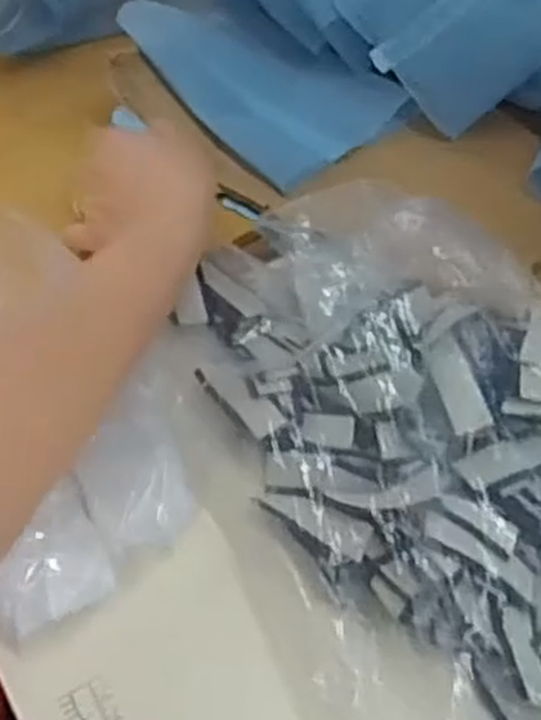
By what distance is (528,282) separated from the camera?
504 mm

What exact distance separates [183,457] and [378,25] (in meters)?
0.339

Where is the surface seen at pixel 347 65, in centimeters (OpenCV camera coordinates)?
(5.7, -22.4, 66.8)

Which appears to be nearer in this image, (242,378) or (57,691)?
(57,691)

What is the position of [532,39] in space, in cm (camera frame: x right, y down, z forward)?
(16.6, -20.8, 58.7)

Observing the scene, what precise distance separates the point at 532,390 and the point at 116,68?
37.7 cm

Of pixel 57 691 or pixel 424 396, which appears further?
pixel 424 396

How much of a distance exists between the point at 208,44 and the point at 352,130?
142 mm

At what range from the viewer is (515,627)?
42.1 cm

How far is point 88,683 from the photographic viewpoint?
395 mm

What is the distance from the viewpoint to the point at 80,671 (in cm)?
39.7

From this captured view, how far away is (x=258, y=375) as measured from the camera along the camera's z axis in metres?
0.470

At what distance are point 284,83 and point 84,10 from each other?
20.2 centimetres

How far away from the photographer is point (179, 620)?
1.378ft

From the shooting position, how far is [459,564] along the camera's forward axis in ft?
1.345

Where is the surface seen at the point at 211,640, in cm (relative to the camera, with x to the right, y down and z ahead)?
(-2.9, 12.8, 41.9)

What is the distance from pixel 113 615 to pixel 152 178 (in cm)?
22.8

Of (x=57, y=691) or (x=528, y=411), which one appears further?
(x=528, y=411)

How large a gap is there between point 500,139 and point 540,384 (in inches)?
10.34

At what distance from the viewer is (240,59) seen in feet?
2.211

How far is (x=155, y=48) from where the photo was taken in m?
0.665
